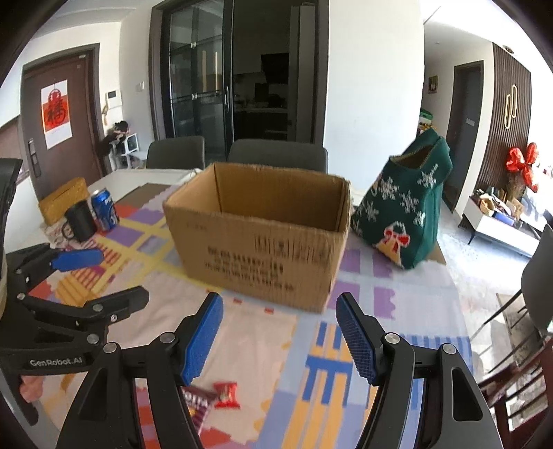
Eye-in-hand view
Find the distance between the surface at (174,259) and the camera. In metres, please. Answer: Close to 0.375 m.
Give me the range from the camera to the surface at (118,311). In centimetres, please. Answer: The camera is 10.2 cm from the surface at (118,311).
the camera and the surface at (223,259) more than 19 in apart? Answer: Nope
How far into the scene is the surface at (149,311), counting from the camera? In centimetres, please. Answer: Estimated at 27.7 cm.
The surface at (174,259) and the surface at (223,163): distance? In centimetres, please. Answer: ~20.1 cm
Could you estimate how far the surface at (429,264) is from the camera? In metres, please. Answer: Maybe 0.365 m.
